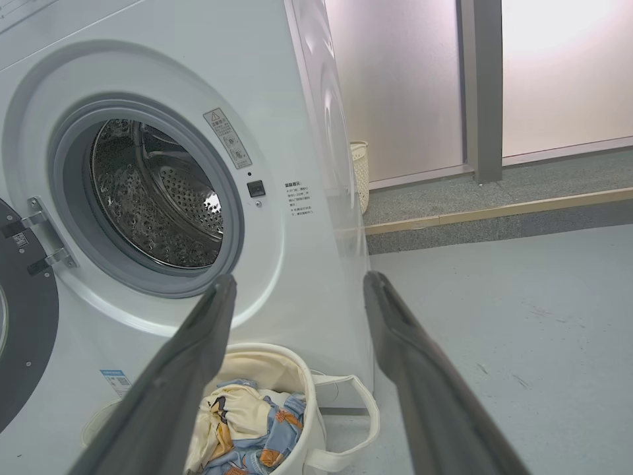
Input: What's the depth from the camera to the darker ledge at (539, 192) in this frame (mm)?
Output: Depth: 1085 mm.
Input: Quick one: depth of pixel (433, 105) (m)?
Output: 1.28 m.
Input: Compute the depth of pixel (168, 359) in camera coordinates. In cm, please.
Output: The camera is 7 cm from pixel (168, 359).
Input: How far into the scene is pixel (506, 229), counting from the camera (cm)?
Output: 109 cm.
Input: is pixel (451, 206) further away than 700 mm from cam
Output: Yes.
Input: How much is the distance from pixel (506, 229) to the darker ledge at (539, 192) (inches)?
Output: It's about 6 in.
